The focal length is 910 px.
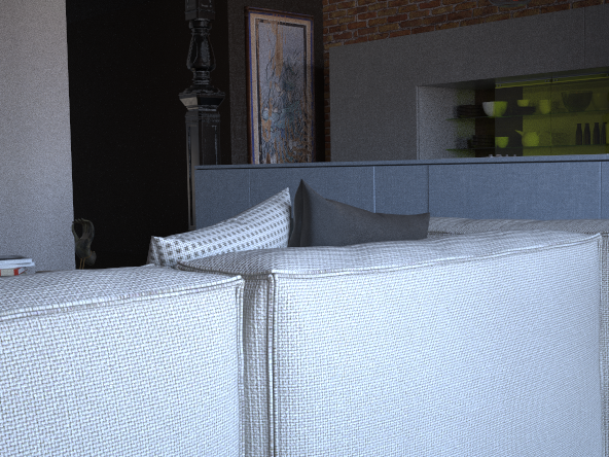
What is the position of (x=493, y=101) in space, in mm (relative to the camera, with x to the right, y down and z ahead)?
(1486, -999, 7162)

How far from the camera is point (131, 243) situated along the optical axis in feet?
30.1

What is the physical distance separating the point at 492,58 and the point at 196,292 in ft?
17.5

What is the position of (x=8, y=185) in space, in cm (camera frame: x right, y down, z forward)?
(-211, -30, 655)

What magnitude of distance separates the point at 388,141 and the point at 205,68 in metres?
2.16

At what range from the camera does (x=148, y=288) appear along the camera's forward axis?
131cm

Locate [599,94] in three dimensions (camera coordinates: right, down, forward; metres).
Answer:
(1.97, -0.90, 6.08)

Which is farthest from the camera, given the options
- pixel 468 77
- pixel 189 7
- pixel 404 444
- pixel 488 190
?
pixel 468 77

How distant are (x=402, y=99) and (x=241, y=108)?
1.64 meters

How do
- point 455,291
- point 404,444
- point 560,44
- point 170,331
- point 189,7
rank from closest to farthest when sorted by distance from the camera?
point 170,331 → point 404,444 → point 455,291 → point 189,7 → point 560,44

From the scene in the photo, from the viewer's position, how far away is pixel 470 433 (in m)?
1.69

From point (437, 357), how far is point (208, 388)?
1.64ft

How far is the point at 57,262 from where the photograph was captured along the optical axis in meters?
6.82

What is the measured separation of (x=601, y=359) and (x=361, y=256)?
800 millimetres

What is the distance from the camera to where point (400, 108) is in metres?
6.95

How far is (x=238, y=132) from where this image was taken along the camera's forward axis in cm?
792

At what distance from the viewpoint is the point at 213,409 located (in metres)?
1.34

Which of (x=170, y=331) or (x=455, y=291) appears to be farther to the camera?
(x=455, y=291)

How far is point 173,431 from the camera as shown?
128cm

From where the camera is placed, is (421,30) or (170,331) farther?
(421,30)

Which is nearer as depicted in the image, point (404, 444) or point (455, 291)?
point (404, 444)

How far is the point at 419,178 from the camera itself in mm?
3847

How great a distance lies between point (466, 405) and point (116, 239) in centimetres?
800
